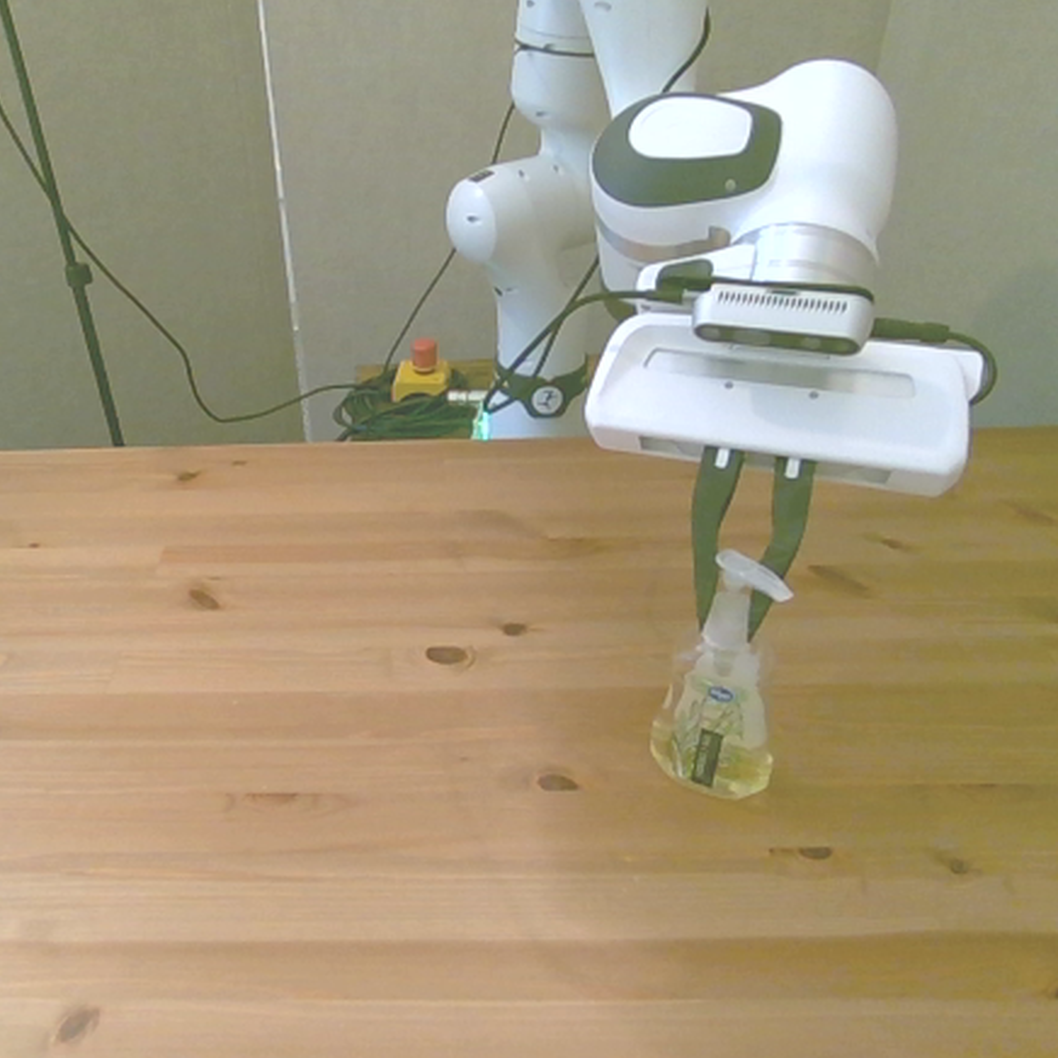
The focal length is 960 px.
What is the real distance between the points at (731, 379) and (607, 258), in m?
0.14
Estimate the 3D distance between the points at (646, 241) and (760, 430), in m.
0.15
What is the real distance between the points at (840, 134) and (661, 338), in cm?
14.9
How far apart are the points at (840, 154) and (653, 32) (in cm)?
21.8
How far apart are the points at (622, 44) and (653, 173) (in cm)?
20.2
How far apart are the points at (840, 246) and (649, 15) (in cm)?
26.8
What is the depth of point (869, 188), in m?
0.54
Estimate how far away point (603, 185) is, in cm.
57.7
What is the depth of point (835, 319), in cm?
51.8
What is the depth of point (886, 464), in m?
0.49
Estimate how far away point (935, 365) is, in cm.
50.1
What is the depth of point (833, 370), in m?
0.52
